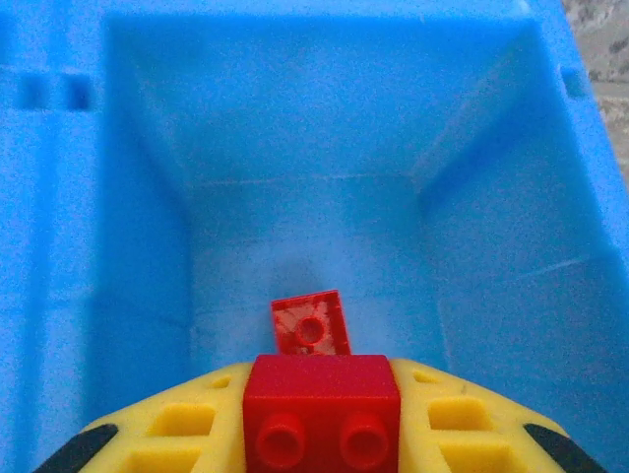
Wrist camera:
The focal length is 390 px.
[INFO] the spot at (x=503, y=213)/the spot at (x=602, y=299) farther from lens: spot at (x=503, y=213)
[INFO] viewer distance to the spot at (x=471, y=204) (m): 0.17
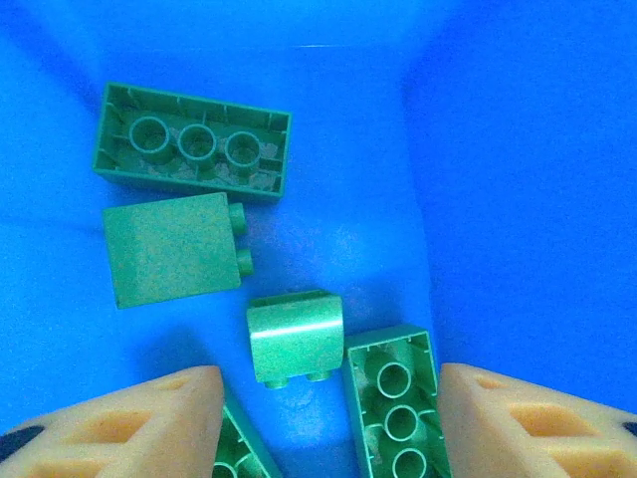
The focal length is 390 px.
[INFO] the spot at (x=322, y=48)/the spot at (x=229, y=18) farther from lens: spot at (x=322, y=48)
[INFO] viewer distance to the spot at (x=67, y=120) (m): 0.13
